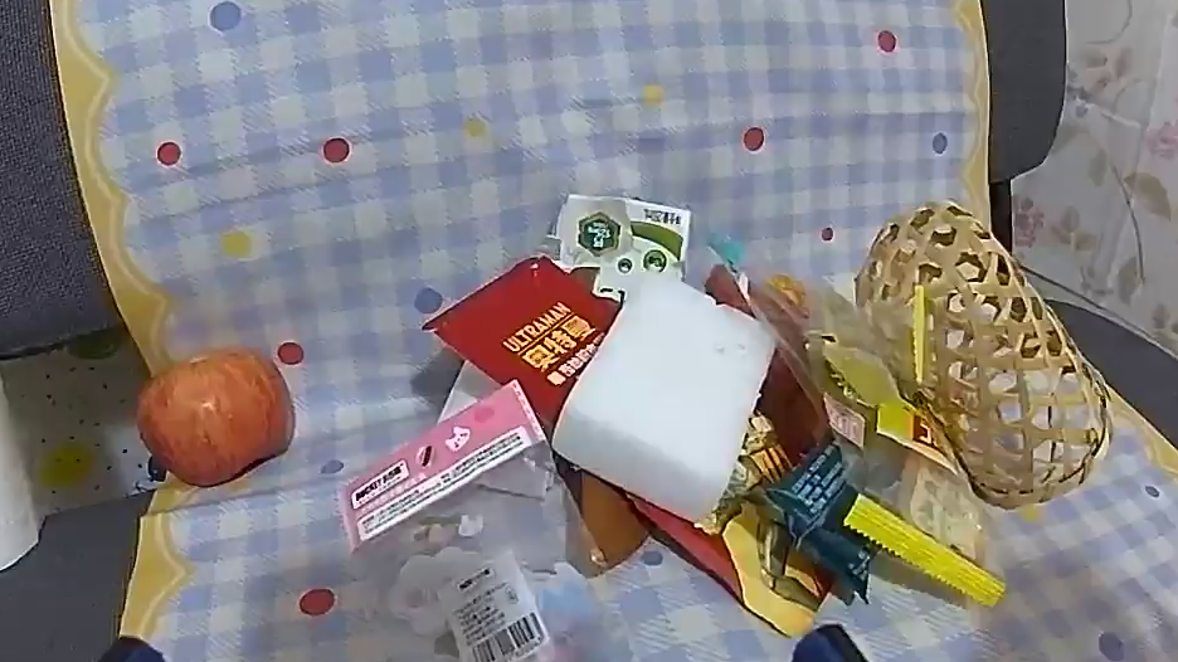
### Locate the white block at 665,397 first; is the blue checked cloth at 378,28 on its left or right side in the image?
left

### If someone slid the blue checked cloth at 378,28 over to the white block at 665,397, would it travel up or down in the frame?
down

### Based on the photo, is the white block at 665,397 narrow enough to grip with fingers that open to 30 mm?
Nope

